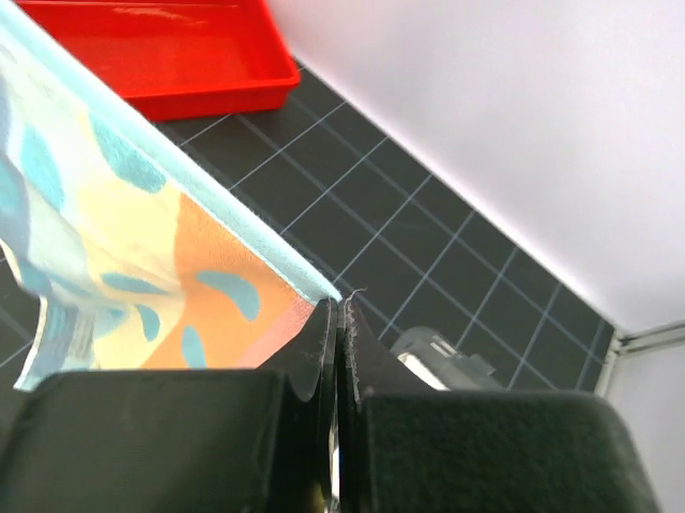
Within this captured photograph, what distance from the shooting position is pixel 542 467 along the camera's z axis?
30 mm

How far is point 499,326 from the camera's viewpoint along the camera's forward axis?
0.693 m

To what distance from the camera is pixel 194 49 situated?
73.5 cm

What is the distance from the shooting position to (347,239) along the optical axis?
0.669 meters

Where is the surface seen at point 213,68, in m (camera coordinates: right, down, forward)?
(-0.229, -0.328, 0.728)

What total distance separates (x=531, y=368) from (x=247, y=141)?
0.594m

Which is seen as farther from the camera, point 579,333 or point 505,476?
point 579,333

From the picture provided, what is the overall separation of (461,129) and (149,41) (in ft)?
1.830

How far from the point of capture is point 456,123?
28.08 inches

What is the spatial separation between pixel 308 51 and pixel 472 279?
20.43 inches

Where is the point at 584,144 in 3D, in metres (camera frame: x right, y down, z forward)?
(0.358, -0.166, 0.617)

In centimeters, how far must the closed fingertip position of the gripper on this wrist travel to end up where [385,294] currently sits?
50.7

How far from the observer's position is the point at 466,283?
706 millimetres

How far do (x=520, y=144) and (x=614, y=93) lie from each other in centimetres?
14.7

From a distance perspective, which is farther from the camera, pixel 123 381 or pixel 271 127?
pixel 271 127

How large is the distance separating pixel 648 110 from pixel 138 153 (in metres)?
0.635

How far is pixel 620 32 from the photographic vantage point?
50.7 cm

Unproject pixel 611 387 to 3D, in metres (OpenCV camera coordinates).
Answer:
(0.473, 0.233, 0.734)

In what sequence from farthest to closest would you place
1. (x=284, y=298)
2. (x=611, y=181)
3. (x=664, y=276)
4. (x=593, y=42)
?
1. (x=664, y=276)
2. (x=611, y=181)
3. (x=593, y=42)
4. (x=284, y=298)

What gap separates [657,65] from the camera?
19.96 inches

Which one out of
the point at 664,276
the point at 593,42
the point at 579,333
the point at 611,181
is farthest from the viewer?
the point at 579,333

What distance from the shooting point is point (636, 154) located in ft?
1.917

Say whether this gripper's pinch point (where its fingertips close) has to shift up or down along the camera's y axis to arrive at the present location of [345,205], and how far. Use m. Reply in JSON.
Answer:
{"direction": "up", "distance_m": 0.101}

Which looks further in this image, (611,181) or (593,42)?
(611,181)

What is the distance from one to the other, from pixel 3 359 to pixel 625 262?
2.941 feet

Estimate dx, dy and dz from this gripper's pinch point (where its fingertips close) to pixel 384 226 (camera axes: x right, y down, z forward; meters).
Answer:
(0.071, -0.068, 0.553)

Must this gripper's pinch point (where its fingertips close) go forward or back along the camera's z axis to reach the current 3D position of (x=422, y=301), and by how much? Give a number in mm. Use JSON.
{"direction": "forward", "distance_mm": 516}
